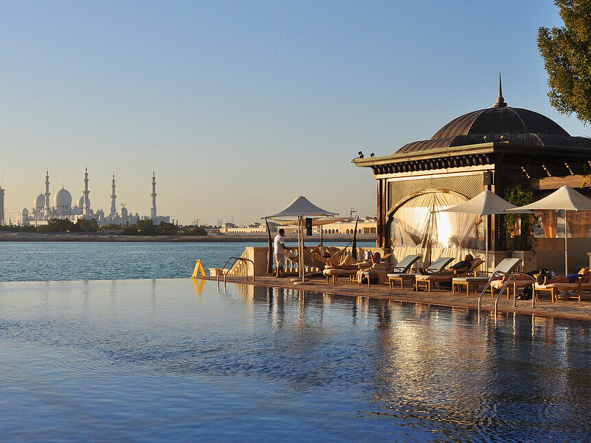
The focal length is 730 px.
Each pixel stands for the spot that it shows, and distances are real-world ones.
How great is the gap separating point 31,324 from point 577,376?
916 centimetres

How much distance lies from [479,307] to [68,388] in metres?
9.58

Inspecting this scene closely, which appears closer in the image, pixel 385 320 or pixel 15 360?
pixel 15 360

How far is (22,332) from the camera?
11.8 m

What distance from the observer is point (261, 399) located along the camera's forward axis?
7.03 metres

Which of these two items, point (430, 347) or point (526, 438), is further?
point (430, 347)

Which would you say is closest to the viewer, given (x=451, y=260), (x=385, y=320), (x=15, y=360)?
(x=15, y=360)

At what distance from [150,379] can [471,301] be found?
10412mm

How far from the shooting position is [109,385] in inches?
300

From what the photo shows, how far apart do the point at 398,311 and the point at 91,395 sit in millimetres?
9107

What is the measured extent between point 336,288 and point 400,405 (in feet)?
46.2

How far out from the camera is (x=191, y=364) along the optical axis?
29.1 ft

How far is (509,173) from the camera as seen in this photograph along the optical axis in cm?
2159

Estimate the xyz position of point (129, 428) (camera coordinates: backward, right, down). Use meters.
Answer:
(-5.96, -1.36, 1.70)

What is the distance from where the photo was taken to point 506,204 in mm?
19332

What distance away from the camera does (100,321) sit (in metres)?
13.3

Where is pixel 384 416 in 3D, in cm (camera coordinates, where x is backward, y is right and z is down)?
(-638, 77, 169)

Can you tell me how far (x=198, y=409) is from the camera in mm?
6595

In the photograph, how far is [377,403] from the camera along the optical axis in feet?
22.6

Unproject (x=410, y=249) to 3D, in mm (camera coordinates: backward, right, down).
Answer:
(-24342, 3799, 936)

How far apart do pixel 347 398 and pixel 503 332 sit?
18.7 ft

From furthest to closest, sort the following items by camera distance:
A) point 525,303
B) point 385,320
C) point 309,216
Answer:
1. point 309,216
2. point 525,303
3. point 385,320

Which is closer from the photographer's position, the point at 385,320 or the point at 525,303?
the point at 385,320
